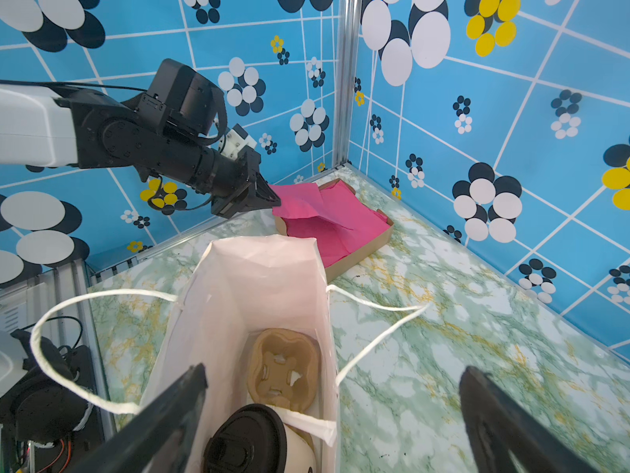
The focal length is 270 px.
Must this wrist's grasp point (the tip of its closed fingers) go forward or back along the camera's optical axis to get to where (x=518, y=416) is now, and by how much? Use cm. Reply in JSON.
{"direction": "back", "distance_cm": 2.8}

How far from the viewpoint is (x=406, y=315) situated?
0.510 meters

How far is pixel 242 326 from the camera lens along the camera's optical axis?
406 millimetres

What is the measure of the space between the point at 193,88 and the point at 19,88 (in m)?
0.141

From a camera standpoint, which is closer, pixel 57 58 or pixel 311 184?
pixel 57 58

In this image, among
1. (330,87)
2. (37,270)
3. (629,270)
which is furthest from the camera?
(330,87)

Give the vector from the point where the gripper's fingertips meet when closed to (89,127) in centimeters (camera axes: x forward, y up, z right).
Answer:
(16.0, 14.3, -21.3)

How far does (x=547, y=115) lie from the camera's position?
1.380 feet

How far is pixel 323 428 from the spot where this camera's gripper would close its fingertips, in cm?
14.0

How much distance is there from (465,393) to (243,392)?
0.389 meters

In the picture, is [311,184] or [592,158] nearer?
[592,158]

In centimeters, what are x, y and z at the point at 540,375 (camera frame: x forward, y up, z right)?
(43.2, -22.4, 38.5)

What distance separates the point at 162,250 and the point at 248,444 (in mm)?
509

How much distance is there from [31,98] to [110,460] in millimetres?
289

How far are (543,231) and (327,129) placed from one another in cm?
60.5

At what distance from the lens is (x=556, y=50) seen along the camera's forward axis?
0.380 meters

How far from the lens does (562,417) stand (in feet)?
1.288

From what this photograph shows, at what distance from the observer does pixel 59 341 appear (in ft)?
1.614

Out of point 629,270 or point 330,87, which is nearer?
point 629,270

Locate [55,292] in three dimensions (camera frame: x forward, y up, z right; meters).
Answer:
(0.557, -0.102, -0.509)

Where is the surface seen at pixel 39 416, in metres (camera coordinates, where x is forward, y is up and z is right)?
(0.350, -0.203, -0.334)

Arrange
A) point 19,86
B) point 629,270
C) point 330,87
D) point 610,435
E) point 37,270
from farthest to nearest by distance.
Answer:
point 330,87, point 37,270, point 629,270, point 610,435, point 19,86

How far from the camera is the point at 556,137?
423mm

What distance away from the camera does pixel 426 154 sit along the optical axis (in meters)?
0.643

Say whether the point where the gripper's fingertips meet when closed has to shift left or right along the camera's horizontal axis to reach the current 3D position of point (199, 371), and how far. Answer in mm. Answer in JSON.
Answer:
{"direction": "left", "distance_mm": 45}

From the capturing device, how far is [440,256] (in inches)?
23.74

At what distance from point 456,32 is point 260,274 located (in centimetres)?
55.6
